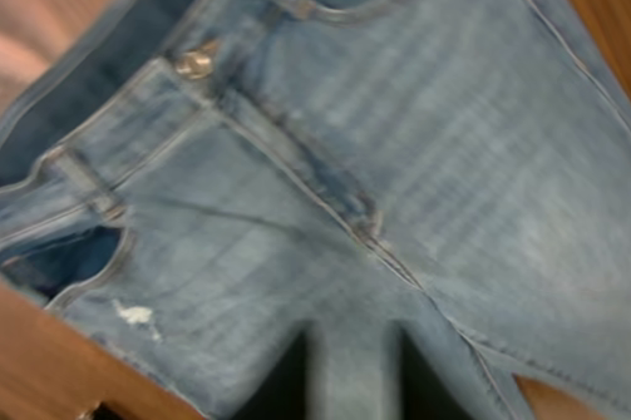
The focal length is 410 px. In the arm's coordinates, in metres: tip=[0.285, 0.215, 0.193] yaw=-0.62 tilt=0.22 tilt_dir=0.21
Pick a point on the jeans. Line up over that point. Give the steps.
Jeans: pixel (324, 154)
Where the gripper would land: (312, 160)
Gap right in the picture ~ 0.009 m
Gap up in the picture ~ 0.004 m
Picture right, in the arm's axes = (cos(yaw), sin(yaw)) = (cos(-0.62), sin(-0.62)) = (0.814, -0.581)
Picture up, in the arm's axes = (-sin(yaw), cos(yaw)) = (0.581, 0.814)
Move = gap right * picture right + gap up * picture up = 0.009 * (0.814, -0.581) + 0.004 * (0.581, 0.814) = (0.010, -0.002) m
Target = tip + move = (0.285, 0.215) + (0.010, -0.002) = (0.295, 0.213) m
Length of the move = sqrt(0.010**2 + (-0.002)**2) = 0.010 m
Lined up before the move (within 0.02 m)? 0.010 < 0.02, so yes
